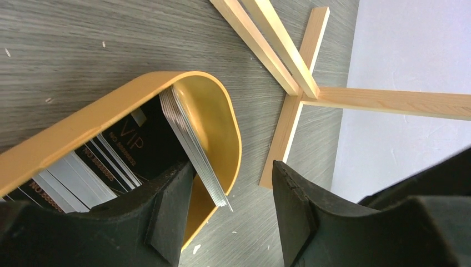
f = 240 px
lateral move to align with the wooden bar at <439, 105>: right 20.8cm
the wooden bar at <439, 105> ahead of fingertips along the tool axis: 9.4cm
